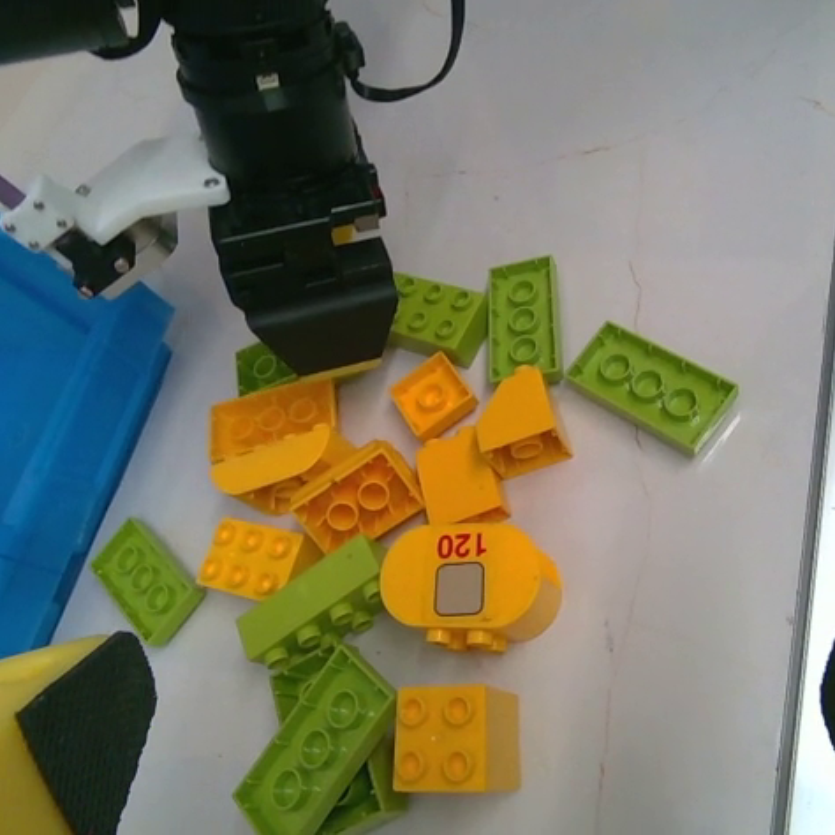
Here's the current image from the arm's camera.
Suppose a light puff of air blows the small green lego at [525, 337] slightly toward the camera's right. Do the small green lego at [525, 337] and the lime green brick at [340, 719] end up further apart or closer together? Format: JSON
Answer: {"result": "further apart"}
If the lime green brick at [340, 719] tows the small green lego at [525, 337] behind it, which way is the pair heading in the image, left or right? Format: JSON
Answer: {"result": "left"}
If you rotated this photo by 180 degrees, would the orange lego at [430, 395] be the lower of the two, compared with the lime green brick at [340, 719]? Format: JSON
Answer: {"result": "yes"}
